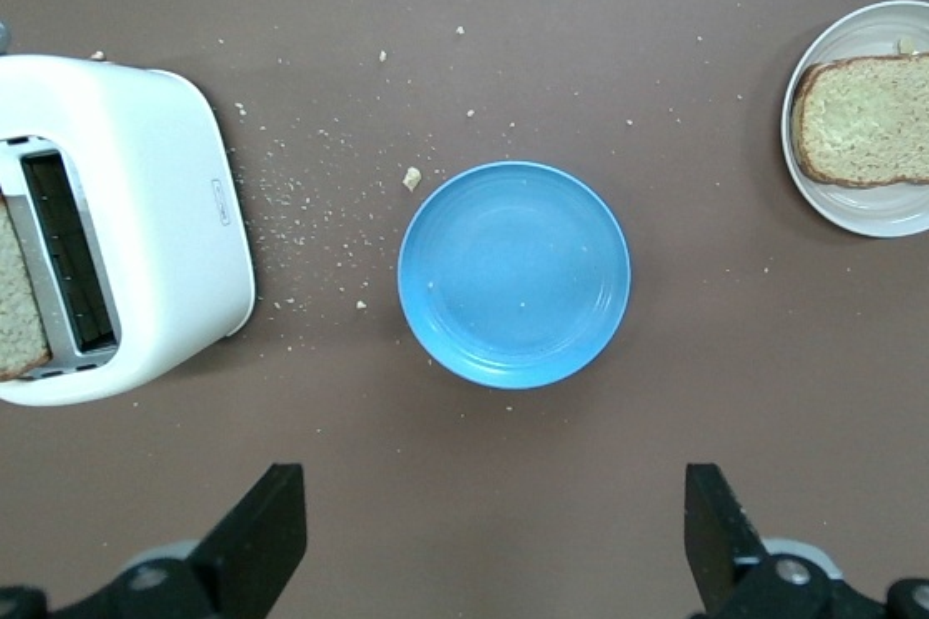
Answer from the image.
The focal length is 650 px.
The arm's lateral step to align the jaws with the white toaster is 25.2 cm left.
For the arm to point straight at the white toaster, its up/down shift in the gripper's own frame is 7.3 cm up.
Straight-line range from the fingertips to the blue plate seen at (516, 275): 40.5 cm.
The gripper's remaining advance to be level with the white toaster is 24.1 cm.
